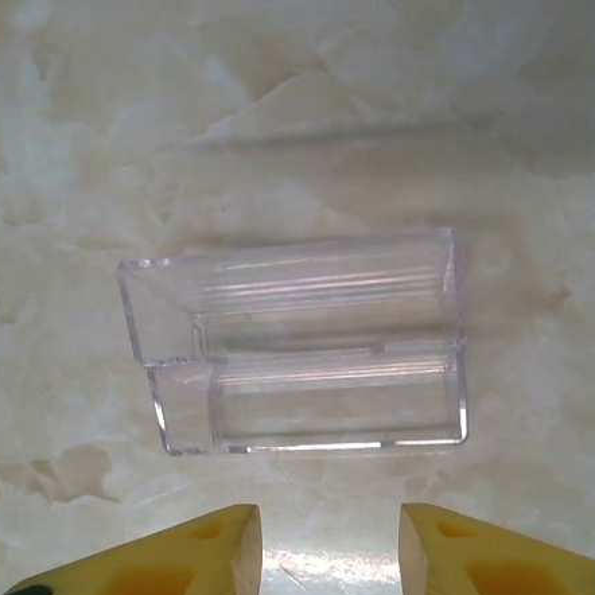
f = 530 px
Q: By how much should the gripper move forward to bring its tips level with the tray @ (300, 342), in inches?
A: 5.0 in ahead.
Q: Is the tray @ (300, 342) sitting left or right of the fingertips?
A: From what I can see, left.
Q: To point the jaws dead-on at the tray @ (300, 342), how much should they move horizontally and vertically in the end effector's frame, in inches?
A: Go 0.4 in to the left and 1.1 in down.
